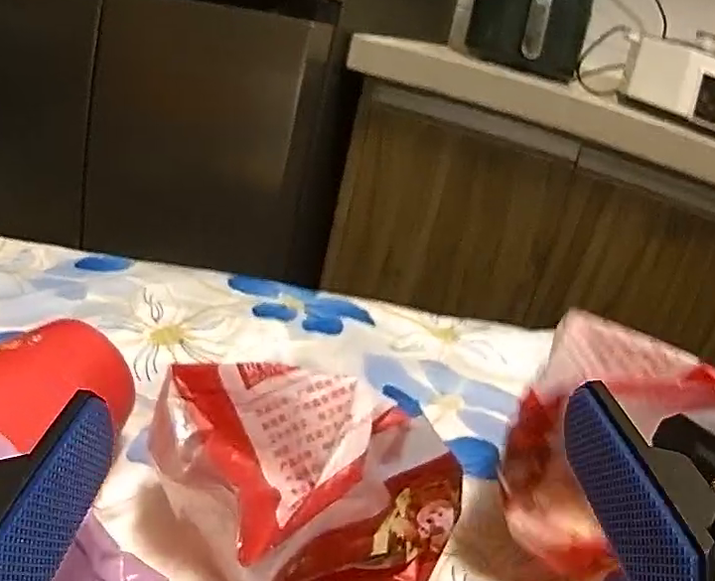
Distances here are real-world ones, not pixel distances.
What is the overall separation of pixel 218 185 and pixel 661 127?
0.601 meters

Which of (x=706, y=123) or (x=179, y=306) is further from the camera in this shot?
(x=706, y=123)

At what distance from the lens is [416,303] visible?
914 mm

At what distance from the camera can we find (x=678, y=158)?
693 millimetres

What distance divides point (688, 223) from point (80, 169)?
3.030ft

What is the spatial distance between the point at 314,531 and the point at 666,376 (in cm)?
12.9

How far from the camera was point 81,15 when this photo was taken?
2.645 ft

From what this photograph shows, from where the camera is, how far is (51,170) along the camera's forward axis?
0.936 meters

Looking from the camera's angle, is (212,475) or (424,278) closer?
(212,475)

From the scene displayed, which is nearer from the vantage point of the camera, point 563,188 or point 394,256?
point 563,188

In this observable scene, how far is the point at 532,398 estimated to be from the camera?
0.207 metres

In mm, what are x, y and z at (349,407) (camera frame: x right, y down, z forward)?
(-2, 35, 180)

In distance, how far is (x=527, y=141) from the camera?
77.3 centimetres

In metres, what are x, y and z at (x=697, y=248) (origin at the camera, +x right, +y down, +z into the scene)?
(0.463, -0.048, 0.731)

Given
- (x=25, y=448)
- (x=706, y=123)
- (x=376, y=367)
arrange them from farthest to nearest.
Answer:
(x=706, y=123) → (x=376, y=367) → (x=25, y=448)

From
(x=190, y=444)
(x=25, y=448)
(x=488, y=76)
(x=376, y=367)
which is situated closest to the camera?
(x=25, y=448)

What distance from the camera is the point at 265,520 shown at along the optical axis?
0.159 meters

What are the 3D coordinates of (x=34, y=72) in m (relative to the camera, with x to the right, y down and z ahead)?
(-0.556, -0.364, 0.885)

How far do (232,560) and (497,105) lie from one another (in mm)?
714

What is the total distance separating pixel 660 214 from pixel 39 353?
2.497 feet

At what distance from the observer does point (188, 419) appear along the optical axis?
0.187 metres

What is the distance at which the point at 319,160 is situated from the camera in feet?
2.767

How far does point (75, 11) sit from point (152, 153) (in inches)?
10.95
